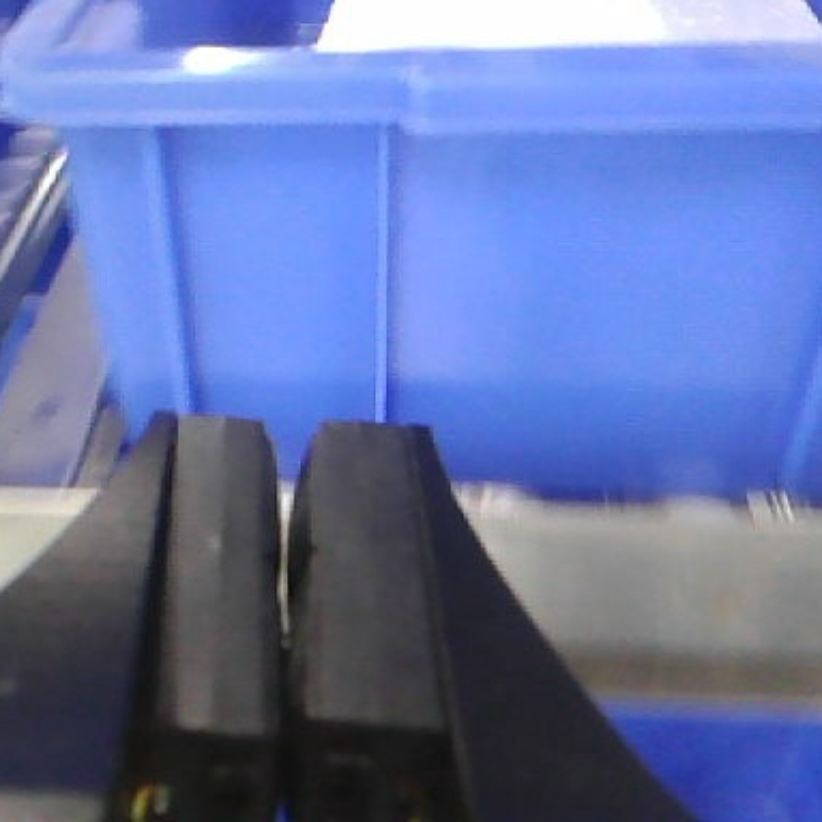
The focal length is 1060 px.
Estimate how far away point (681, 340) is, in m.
0.347
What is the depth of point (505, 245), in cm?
32.1
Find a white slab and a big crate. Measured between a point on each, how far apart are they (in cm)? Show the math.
White slab: at (563, 9), depth ≈ 54.9 cm
Big crate: at (456, 262), depth ≈ 32.7 cm
Offset in the image plane ≈ 16.2 cm
Depth offset = 54.9 − 32.7 = 22.2 cm
Total distance = √(offset in the image plane² + depth offset²) = √(16.2² + 22.2²) = 27.5 cm
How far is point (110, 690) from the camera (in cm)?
7.0
